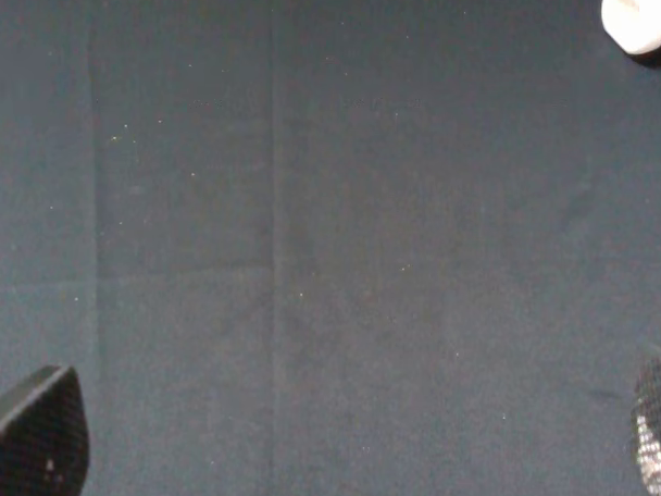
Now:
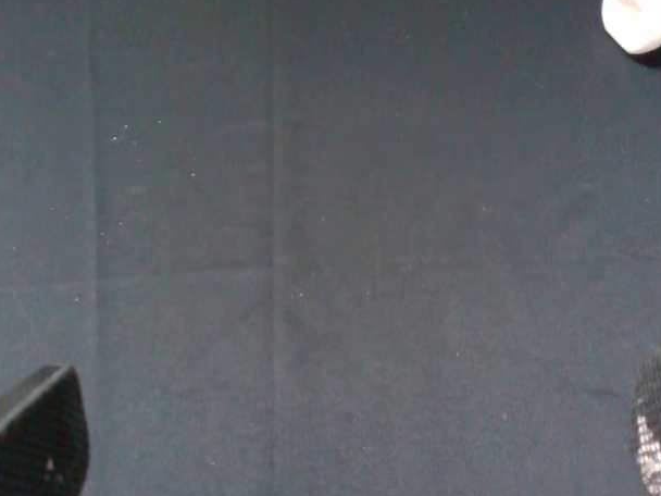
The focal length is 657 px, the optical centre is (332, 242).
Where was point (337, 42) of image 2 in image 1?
[337, 42]
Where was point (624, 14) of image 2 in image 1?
[624, 14]
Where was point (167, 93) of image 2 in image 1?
[167, 92]
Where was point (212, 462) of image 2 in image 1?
[211, 462]
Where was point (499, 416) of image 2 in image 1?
[498, 416]
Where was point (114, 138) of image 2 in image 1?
[114, 138]
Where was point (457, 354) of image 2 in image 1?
[456, 354]
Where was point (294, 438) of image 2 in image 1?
[293, 438]
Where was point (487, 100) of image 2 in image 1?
[487, 100]
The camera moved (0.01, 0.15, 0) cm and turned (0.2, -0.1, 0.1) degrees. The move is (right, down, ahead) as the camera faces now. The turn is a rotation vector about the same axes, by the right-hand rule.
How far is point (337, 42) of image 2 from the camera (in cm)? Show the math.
In image 1: (337, 42)
Lens distortion: small
With the camera's turn undone = (337, 42) rotated by (-0.2, 0.1, -0.1) degrees = (338, 44)
Shift in y = 44 - 42 = 2 px, too small to triangulate
Depth by eye ~ 48.8 cm
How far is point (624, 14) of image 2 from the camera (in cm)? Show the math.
In image 1: (624, 14)
Lens distortion: small
With the camera's turn undone = (624, 14) rotated by (-0.2, 0.1, -0.1) degrees = (625, 16)
Shift in y = 16 - 14 = 2 px, too small to triangulate
Depth by eye ~ 48.1 cm
